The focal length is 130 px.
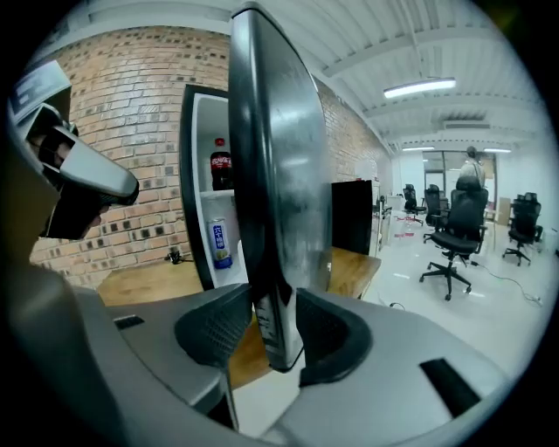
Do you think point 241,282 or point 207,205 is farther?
point 207,205

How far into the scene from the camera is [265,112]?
71 mm

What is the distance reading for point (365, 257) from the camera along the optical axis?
0.448 metres

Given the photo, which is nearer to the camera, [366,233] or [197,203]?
[197,203]

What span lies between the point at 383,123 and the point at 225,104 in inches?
177.02

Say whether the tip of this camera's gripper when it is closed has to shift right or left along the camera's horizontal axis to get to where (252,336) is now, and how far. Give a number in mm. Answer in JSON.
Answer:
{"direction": "left", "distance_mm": 37}

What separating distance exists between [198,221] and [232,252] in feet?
0.797

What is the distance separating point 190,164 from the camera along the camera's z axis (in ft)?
0.649

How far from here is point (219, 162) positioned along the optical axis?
0.331 m

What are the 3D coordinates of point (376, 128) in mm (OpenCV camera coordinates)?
(2805, -2500, 2756)

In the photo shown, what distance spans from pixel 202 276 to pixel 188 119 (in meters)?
0.296

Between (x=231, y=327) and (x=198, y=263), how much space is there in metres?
0.187

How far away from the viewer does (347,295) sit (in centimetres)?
28.1

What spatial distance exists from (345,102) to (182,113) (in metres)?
2.593

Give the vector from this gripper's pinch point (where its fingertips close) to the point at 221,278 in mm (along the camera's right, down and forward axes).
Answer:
(-131, 100, 199)

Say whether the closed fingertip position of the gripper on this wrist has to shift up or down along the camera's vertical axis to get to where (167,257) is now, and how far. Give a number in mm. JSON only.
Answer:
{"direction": "down", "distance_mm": 153}

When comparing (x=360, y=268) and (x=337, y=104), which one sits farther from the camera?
(x=337, y=104)

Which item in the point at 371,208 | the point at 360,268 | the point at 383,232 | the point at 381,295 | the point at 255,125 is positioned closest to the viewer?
the point at 255,125

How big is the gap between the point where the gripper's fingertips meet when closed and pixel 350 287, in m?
0.320

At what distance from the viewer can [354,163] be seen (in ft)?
5.925

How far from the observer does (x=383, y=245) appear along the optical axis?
191.8 centimetres

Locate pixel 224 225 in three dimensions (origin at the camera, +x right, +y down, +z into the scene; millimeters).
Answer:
(-138, 21, 339)

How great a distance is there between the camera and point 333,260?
0.462 metres

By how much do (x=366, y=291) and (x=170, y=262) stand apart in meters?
1.616

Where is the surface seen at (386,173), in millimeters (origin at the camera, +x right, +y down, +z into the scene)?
(3652, -1474, 3498)

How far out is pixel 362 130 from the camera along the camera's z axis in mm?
2035

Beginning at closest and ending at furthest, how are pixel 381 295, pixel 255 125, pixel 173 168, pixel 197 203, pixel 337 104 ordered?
pixel 255 125 → pixel 197 203 → pixel 173 168 → pixel 381 295 → pixel 337 104
